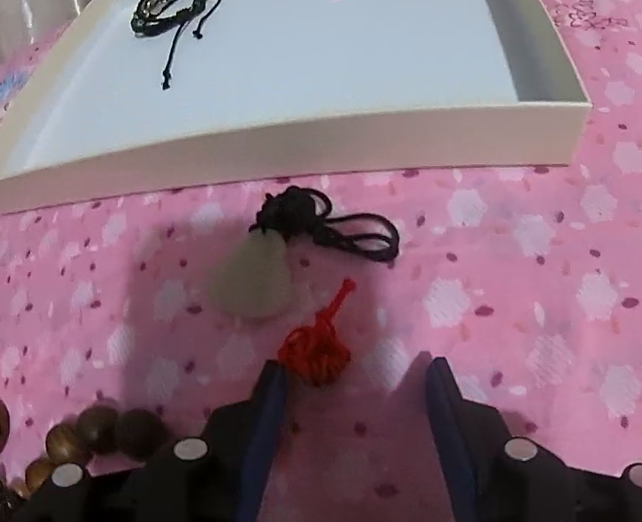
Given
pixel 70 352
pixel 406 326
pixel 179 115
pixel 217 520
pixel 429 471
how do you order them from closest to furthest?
pixel 217 520 → pixel 429 471 → pixel 406 326 → pixel 70 352 → pixel 179 115

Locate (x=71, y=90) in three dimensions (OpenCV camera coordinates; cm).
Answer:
(-20.0, -13.3, 27.7)

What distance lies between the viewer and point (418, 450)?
0.117m

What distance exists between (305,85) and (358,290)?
114mm

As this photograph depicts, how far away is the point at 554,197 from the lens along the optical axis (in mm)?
143

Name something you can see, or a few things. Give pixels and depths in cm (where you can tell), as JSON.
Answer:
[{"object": "black cord bracelet", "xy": [171, 3]}, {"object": "white tray", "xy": [282, 152], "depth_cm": 16.1}, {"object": "red knot charm", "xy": [316, 352], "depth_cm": 13.3}, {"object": "jade pendant", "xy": [252, 278], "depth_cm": 15.5}]

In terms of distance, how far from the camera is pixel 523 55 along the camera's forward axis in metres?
0.172

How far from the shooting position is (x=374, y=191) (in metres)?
0.164

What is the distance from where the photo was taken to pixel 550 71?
0.147m

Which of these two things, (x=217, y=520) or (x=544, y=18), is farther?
(x=544, y=18)

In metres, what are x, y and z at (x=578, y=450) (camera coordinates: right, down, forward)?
(0.076, 0.057, 0.102)

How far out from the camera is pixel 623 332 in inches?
4.43

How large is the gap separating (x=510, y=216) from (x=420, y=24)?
0.132m

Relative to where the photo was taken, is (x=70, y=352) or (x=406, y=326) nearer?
(x=406, y=326)

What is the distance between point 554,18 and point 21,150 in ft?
1.160

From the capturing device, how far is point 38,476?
0.120 m

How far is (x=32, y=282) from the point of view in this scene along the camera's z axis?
19.0 cm

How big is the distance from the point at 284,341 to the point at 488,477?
86 mm
